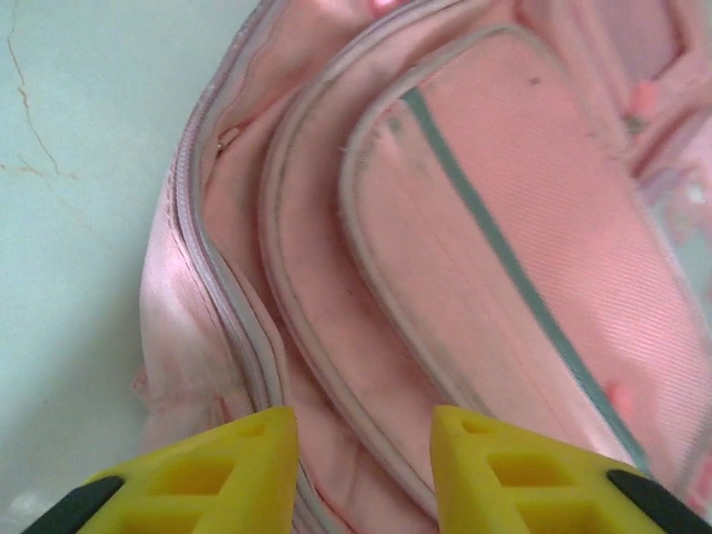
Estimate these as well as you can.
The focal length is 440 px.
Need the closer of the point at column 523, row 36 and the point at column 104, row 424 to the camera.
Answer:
the point at column 104, row 424
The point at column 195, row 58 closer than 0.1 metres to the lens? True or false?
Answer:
false
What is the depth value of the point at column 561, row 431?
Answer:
0.186 metres
